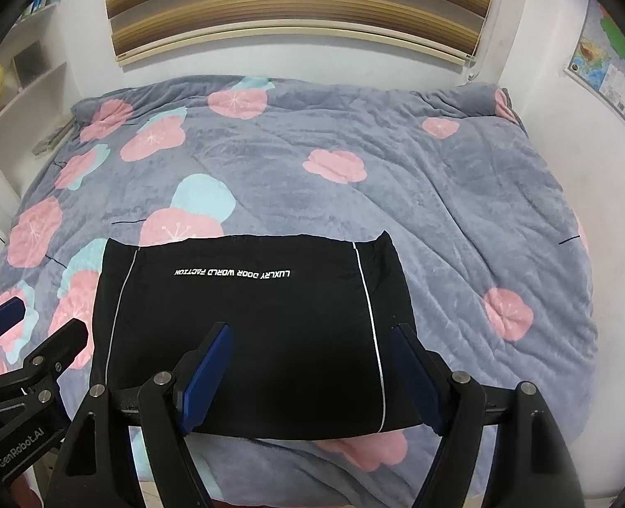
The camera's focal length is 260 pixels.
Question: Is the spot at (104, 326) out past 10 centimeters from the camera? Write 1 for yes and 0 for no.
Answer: 1

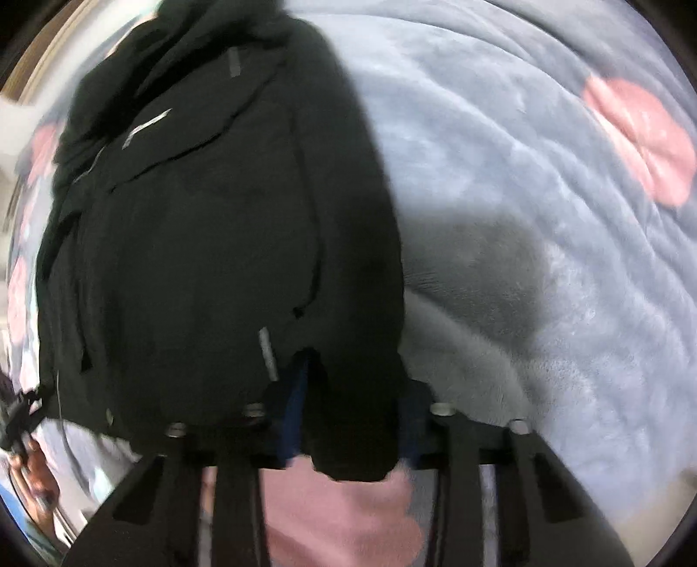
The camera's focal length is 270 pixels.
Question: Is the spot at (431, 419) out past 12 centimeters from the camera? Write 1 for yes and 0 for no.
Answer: 0

